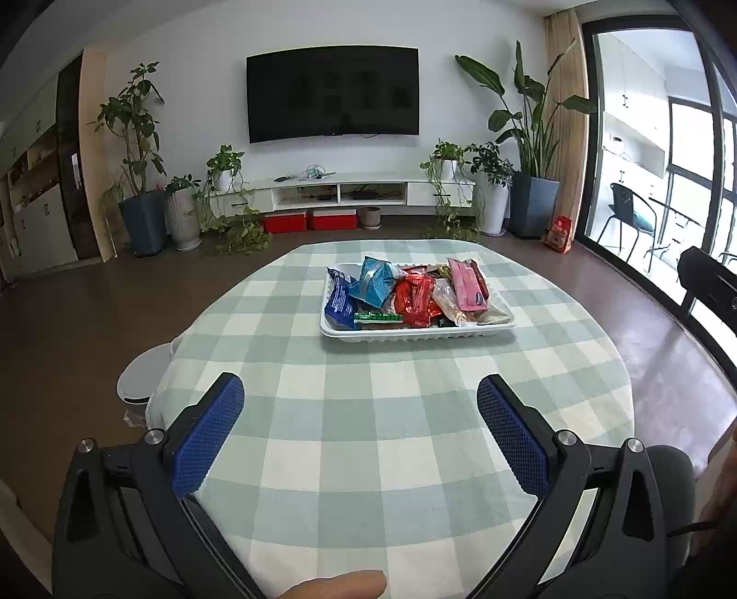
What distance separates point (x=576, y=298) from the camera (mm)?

1334mm

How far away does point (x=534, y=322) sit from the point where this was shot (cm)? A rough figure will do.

40cm

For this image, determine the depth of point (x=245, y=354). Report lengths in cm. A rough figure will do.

36cm

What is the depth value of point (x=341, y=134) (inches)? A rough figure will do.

77in

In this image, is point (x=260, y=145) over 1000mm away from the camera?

Yes

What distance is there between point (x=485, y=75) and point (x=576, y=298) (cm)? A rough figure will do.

178cm

